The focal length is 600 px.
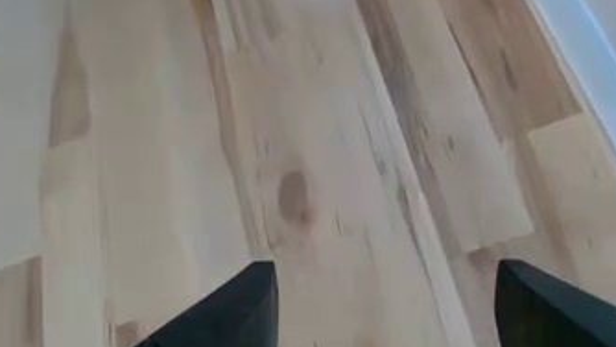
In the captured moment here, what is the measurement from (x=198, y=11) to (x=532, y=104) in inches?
8.65

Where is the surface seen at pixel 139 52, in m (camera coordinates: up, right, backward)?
(0.079, -0.109, -0.397)

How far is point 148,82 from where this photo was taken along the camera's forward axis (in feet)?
1.259

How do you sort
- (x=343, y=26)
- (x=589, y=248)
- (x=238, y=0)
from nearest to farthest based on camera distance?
1. (x=589, y=248)
2. (x=343, y=26)
3. (x=238, y=0)

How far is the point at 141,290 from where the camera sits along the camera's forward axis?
32.6 centimetres

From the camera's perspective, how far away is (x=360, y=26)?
35.2 cm

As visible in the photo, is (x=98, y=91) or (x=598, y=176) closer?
(x=598, y=176)

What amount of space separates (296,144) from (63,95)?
172 millimetres

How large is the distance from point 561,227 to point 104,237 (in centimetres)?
24.5

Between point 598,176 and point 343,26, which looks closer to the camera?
point 598,176

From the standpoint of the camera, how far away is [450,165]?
301 millimetres

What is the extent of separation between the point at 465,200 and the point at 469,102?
5.5cm

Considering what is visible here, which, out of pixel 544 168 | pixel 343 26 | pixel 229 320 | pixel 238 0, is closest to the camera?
pixel 229 320

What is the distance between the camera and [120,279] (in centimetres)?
33.2

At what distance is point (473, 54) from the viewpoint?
1.056ft

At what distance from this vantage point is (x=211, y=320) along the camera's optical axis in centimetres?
7.9

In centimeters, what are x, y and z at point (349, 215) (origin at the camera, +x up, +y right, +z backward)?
(-2.1, 2.2, -30.7)

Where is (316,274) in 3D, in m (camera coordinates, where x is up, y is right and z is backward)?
(-0.050, 0.005, -0.299)

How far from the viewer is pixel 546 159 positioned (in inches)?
11.26

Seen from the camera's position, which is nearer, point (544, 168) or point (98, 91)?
point (544, 168)

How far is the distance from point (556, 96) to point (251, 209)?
0.169 metres

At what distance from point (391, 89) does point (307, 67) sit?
54 millimetres

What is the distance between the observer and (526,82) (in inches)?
12.04
